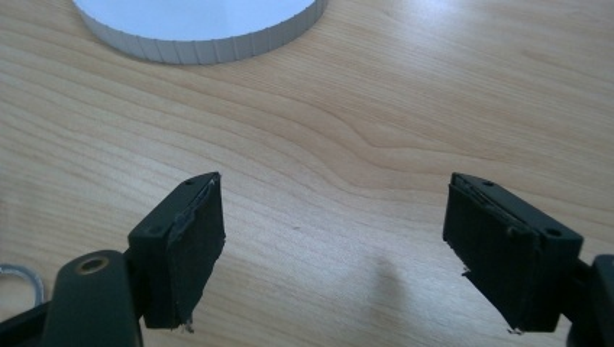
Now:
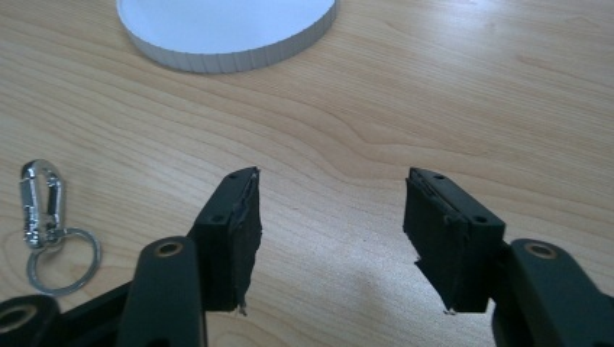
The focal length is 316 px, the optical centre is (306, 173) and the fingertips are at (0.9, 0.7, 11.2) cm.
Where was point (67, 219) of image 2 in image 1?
[2, 251]
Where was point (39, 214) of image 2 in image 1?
out of view
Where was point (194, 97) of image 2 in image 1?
[166, 93]
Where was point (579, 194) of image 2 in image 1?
[605, 202]
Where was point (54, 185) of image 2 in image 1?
out of view
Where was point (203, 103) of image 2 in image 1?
[177, 100]
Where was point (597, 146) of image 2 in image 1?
out of view
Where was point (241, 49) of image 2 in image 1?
[222, 37]
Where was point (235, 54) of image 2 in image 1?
[215, 41]
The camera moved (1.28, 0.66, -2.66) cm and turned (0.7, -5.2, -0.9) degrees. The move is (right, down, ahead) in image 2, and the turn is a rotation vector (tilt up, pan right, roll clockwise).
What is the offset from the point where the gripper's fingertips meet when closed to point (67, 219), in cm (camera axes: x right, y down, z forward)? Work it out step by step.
In image 1: (2, 251)
Lens distortion: small
Corrected for the turn = (2, 251) rotated by (-0.7, 5.2, 0.9) degrees = (51, 245)
Shift in y = 245 − 219 = 26 px
Pixels from centre = 245 − 173 = 72 px
Depth = (focal length × move down − pixels from centre × move ahead) ÷ shift = (316 × 0.66 − 72 × (-2.66)) ÷ 26 = (208.56 − (-191.52)) ÷ 26 = 400.08 ÷ 26 = 15.4 cm
Right of the camera ≈ -11.8 cm
Down from the camera ≈ 2.3 cm
From the fingertips = (right, down, depth) − fingertips = (-11.8, 2.3, 15.4) − (0.9, 0.7, 11.2) = (-12.7, 1.6, 4.2) cm
Between the fingers? no
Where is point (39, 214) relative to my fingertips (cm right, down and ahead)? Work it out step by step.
In image 1: out of view, so can't triangulate
Depth ≈ 14.4 cm
Right of the camera = (x − centre x) × depth ÷ focal length = (39 − 306) × 14.4 ÷ 316 = -12.2 cm
Down from the camera = (y − centre y) × depth ÷ focal length = (214 − 173) × 14.4 ÷ 316 = 1.9 cm
From the fingertips = (right, down, depth) − fingertips = (-12.2, 1.9, 14.4) − (0.9, 0.7, 11.2) = (-13.1, 1.2, 3.2) cm
Between the fingers? no
